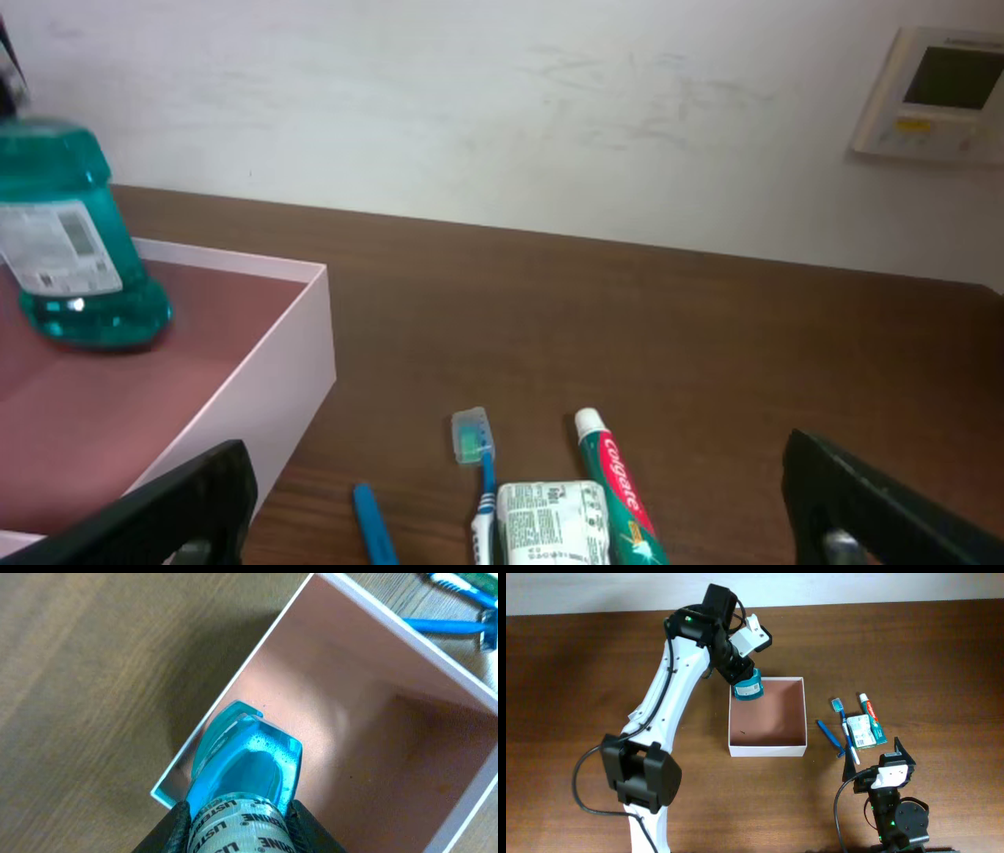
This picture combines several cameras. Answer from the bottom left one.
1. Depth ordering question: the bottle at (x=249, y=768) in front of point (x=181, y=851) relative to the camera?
No
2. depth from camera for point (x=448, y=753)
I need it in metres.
0.247 m
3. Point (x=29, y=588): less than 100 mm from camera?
No
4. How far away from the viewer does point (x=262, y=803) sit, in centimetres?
8.5 cm
